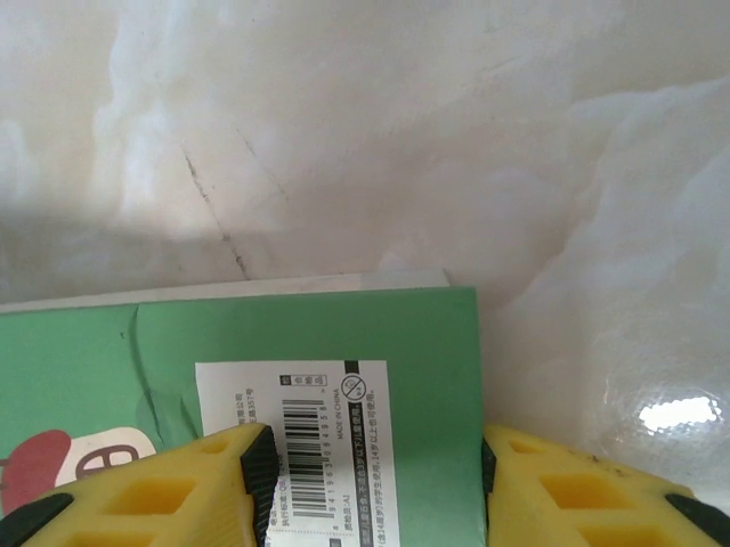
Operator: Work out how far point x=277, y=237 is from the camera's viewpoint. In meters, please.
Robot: 0.101m
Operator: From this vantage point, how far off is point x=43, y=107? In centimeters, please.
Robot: 11.1cm
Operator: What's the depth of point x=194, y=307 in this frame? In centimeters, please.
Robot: 9.0cm
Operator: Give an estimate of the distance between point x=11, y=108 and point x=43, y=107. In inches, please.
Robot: 0.4in
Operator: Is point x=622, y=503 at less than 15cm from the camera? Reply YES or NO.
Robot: YES
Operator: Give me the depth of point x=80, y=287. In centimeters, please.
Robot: 12.0cm
